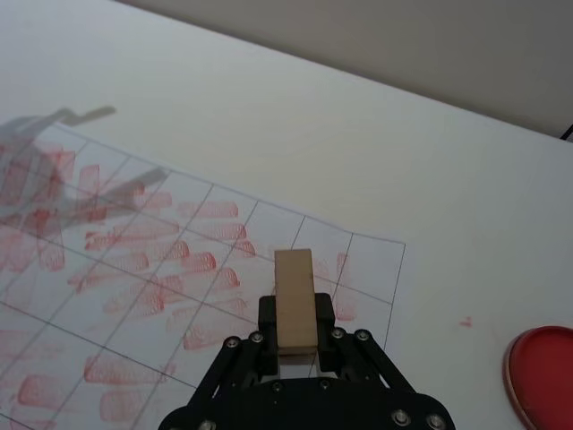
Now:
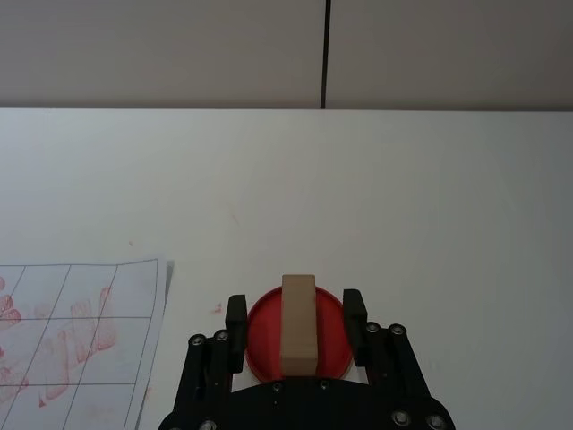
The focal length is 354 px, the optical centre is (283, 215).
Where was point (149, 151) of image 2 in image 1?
[382, 125]
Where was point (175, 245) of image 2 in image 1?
[413, 234]
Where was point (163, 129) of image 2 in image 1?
[396, 107]
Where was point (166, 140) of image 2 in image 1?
[399, 119]
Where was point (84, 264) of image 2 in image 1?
[318, 220]
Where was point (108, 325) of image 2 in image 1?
[347, 296]
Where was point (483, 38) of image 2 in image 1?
out of view
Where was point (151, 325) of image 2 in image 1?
[393, 313]
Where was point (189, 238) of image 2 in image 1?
[428, 232]
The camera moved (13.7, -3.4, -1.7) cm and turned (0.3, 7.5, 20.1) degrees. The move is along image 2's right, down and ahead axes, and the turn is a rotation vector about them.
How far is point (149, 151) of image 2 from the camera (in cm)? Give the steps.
In image 1: (382, 125)
Lens distortion: small
Without the rotation = (382, 125) rotated by (-0.3, -7.5, -20.1) degrees = (299, 109)
Parallax in x = 299 − 149 = 150 px
Pixels from centre = 299 − 283 = 16 px
Depth = (focal length × move right − pixels from centre × move ahead) ÷ parallax = (354 × 13.7 − 16 × (-1.7)) ÷ 150 = (4849.8 − (-27.2)) ÷ 150 = 4877 ÷ 150 = 32.5 cm
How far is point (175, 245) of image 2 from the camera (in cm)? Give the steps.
In image 1: (413, 234)
Lens distortion: small
Without the rotation = (413, 234) rotated by (-0.3, -7.5, -20.1) degrees = (362, 199)
Parallax in x = 362 − 175 = 187 px
Pixels from centre = 362 − 283 = 79 px
Depth = (focal length × move right − pixels from centre × move ahead) ÷ parallax = (354 × 13.7 − 79 × (-1.7)) ÷ 187 = (4849.8 − (-134.3)) ÷ 187 = 4984.1 ÷ 187 = 26.7 cm
